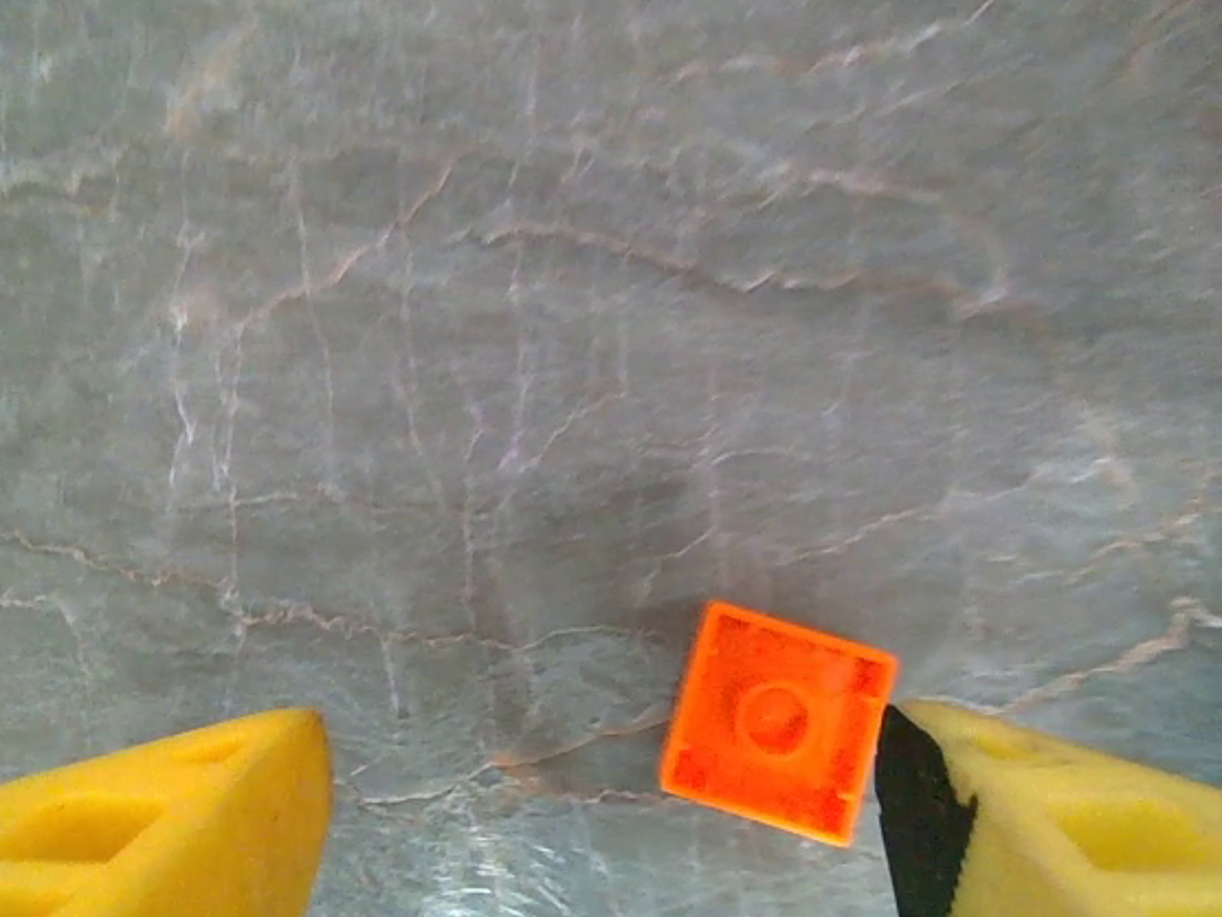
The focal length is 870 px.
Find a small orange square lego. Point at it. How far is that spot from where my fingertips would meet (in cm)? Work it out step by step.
Where the fingertips would meet: pixel (591, 751), depth ≈ 9.4 cm
Small orange square lego: pixel (779, 722), depth ≈ 14.3 cm
Ahead = object depth − fingertip depth = 14.3 − 9.4 = 4.9 cm
Right of the fingertips ≈ 3.2 cm
Down from the fingertips ≈ 1.3 cm
Total distance = √(ahead² + right² + down²) = √(4.9² + 3.2² + 1.3²) = 6.0 cm
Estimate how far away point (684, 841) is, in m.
0.153
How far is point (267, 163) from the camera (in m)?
0.167
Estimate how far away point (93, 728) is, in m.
0.157
